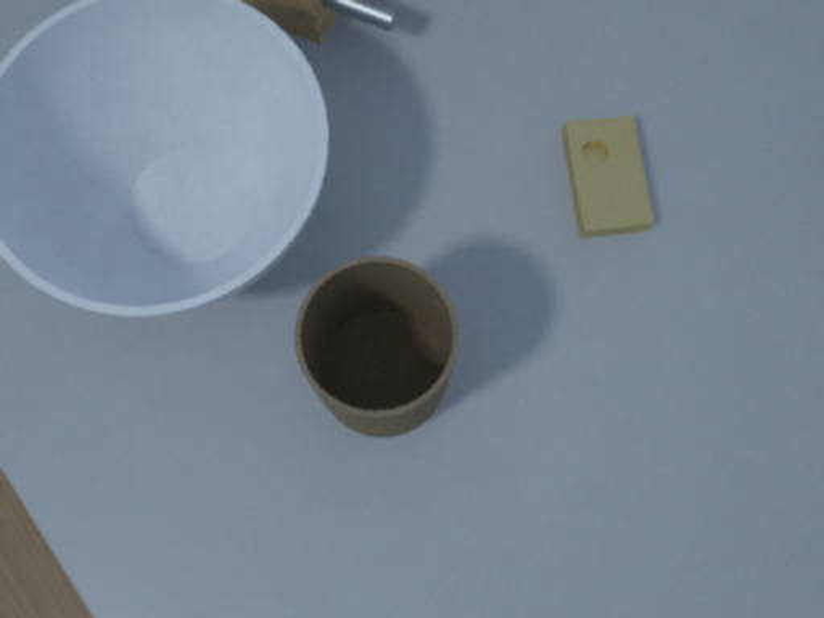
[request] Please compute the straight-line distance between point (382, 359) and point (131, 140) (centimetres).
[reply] 17.9 centimeters
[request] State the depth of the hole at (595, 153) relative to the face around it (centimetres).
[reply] 0.5 centimeters
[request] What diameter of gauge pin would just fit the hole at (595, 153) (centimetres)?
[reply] 1.5 centimeters
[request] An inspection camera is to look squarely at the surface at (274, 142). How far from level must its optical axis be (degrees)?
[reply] 36 degrees
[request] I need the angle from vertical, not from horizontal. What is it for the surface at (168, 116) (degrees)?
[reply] 38 degrees
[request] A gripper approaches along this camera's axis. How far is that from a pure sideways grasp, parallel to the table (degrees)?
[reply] 76 degrees
